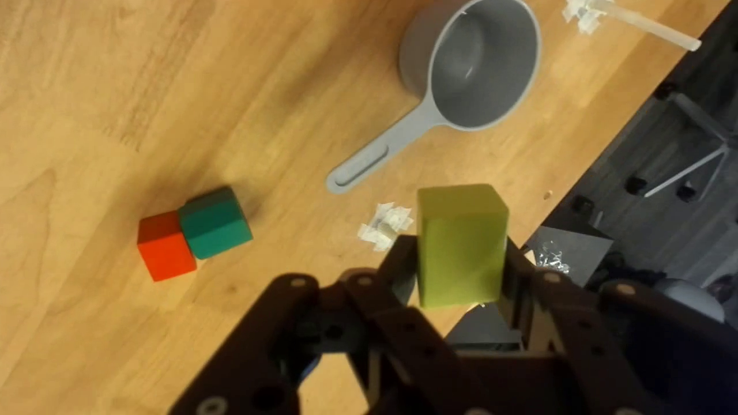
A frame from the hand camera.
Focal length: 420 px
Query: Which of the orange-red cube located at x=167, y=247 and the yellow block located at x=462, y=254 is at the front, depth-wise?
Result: the yellow block
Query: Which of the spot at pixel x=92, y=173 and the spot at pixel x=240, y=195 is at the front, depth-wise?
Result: the spot at pixel x=92, y=173
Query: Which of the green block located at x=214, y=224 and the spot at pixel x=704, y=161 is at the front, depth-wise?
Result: the green block located at x=214, y=224
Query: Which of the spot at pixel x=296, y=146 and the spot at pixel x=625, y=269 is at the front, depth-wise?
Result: the spot at pixel x=296, y=146
